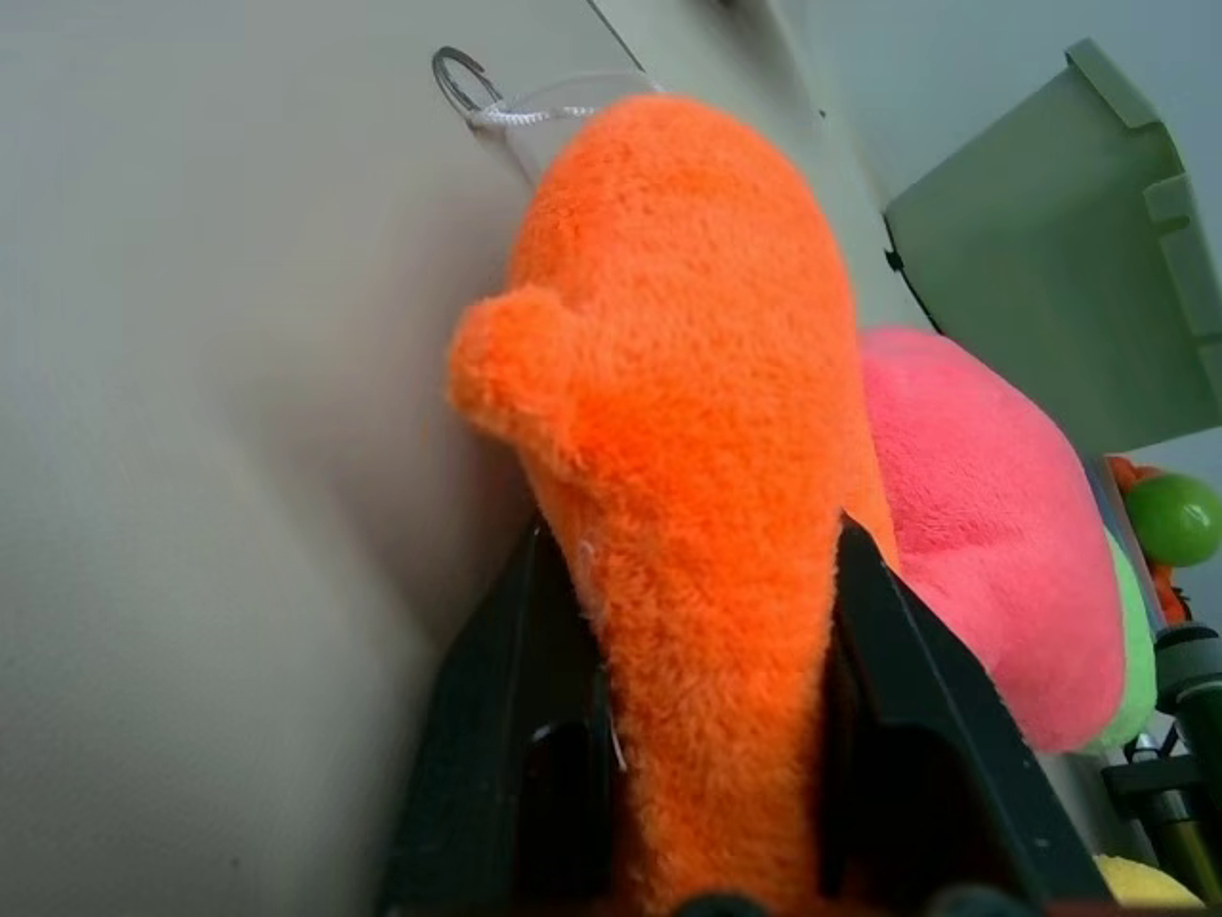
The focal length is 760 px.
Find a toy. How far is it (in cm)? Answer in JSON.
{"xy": [663, 363], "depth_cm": 6.4}
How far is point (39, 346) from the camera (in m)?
0.065
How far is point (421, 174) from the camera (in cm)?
11.2
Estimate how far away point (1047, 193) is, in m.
0.402
